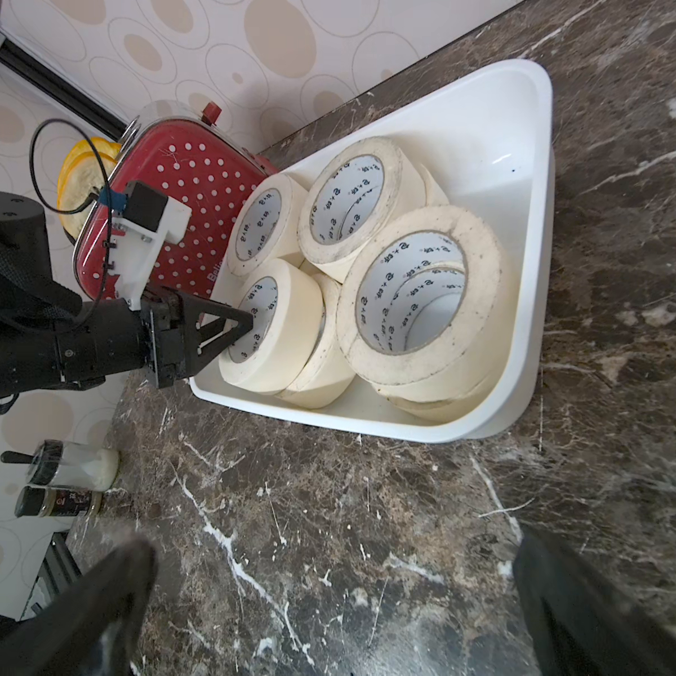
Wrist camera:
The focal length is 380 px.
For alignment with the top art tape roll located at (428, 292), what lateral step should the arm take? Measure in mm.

That's 69 millimetres to the right.

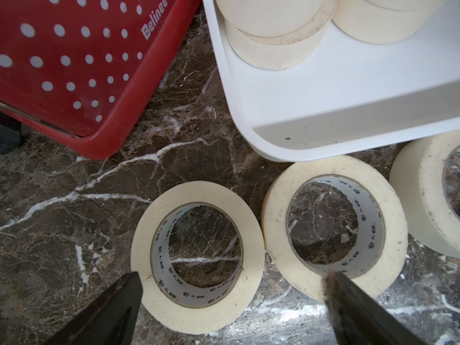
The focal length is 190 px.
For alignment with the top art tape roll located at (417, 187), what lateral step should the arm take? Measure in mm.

That's 157 millimetres to the right.

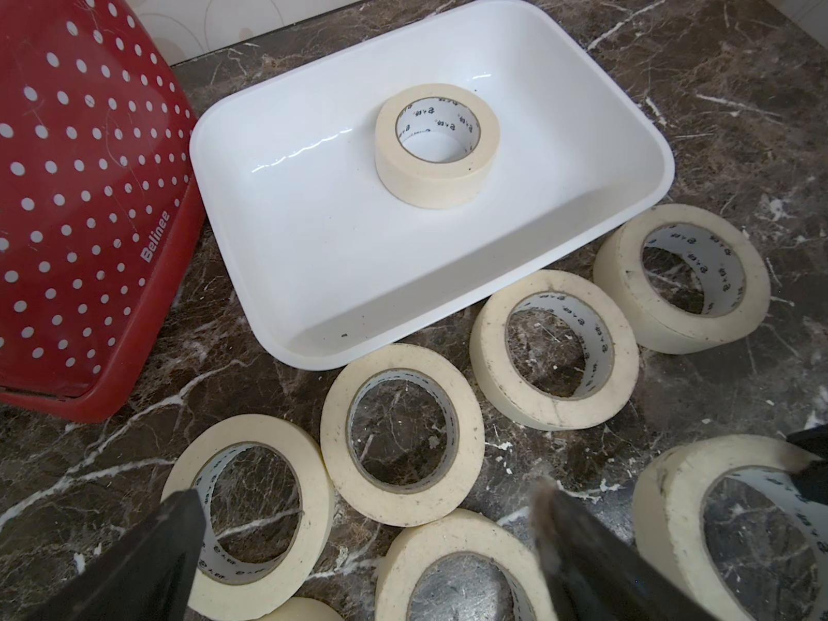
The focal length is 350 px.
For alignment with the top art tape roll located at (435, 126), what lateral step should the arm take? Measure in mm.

That's 71 millimetres to the right.

